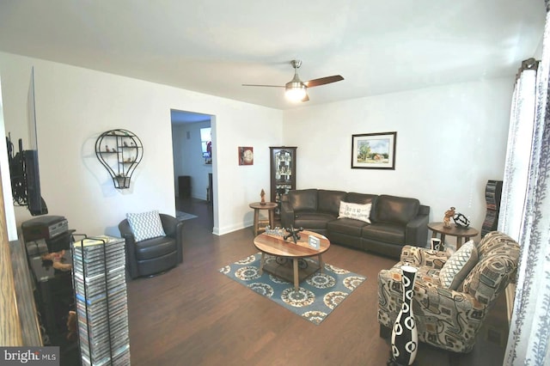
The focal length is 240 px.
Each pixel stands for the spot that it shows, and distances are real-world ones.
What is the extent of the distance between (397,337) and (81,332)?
76.4 inches

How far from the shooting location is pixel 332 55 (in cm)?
267

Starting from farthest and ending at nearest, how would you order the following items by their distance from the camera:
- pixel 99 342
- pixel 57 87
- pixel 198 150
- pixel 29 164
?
pixel 198 150
pixel 57 87
pixel 29 164
pixel 99 342

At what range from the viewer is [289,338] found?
6.90ft

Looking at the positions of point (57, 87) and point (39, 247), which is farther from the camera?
point (57, 87)

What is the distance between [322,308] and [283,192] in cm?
351

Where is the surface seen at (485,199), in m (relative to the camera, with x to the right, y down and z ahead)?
(3.03, 0.24, 3.43)

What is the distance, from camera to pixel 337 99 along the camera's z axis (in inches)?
189

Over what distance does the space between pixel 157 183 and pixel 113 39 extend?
2143 mm

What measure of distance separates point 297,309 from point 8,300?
7.88 feet

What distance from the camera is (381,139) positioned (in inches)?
177

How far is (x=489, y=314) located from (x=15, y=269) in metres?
3.77

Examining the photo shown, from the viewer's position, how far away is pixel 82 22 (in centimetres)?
203

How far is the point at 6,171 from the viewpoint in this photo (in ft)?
4.32

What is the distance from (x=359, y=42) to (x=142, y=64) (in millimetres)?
2521

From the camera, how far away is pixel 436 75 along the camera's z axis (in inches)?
132

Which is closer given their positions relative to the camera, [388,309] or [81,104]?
[388,309]

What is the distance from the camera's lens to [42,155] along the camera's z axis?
9.30 ft

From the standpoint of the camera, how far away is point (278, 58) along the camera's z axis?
274 cm

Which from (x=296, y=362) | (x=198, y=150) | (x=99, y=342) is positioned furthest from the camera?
(x=198, y=150)

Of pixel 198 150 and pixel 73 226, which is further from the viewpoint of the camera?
pixel 198 150

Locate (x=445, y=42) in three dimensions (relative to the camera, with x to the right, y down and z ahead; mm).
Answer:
(1698, -1399, 2377)

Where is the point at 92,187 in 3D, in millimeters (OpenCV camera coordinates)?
(-2468, 64, 3227)
